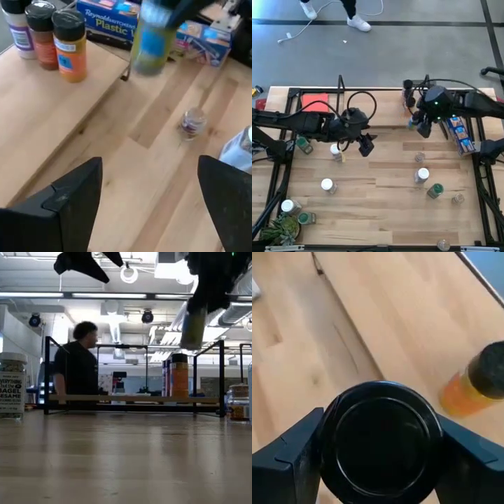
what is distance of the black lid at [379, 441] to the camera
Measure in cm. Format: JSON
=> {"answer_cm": 7.9}
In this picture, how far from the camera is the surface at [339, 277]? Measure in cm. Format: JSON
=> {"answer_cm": 35.6}
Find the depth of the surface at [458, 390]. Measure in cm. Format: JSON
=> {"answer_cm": 23.6}
